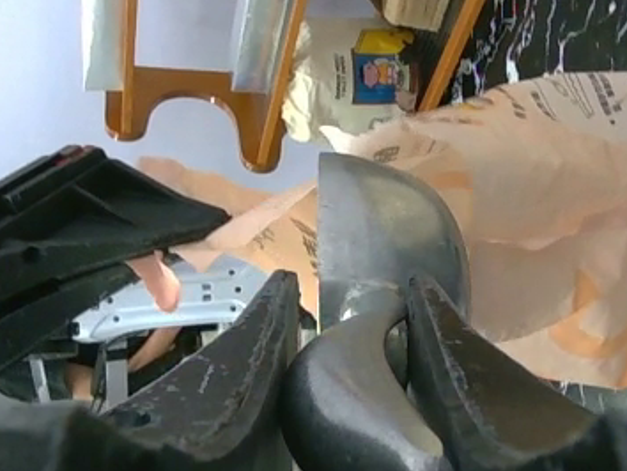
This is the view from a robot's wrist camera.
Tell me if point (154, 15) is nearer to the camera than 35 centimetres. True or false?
False
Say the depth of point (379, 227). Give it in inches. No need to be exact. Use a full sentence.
Point (379, 227) appears at a camera distance of 7 inches.
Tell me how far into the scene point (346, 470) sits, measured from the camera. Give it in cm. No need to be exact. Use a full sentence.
From the lens, point (346, 470) is about 9 centimetres away.
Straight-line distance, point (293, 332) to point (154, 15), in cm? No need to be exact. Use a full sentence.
The straight-line distance between point (293, 332) and point (154, 15) is 78 centimetres.
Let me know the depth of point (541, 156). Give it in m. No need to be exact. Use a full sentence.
Measured from the camera, point (541, 156) is 0.24 metres away.
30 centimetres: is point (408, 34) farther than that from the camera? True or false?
True
